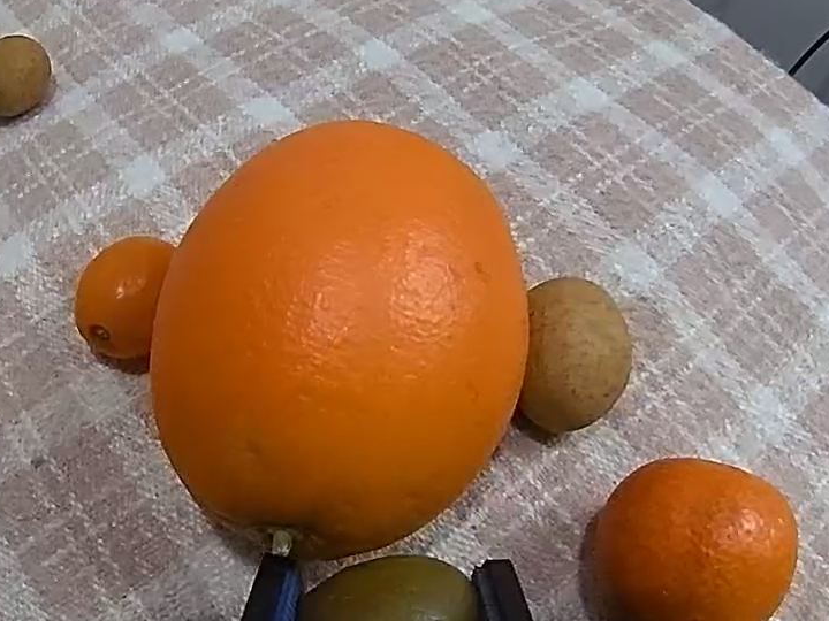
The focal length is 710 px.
Shifting my gaze from the brown fruit at x=580, y=345 to the orange at x=337, y=361 in this shot, do my eyes move left or right? -> left
Suppose a light puff of air blows the brown fruit at x=580, y=345 slightly toward the camera's right. Do the brown fruit at x=580, y=345 and the orange at x=337, y=361 end up closer together or further apart? -> further apart
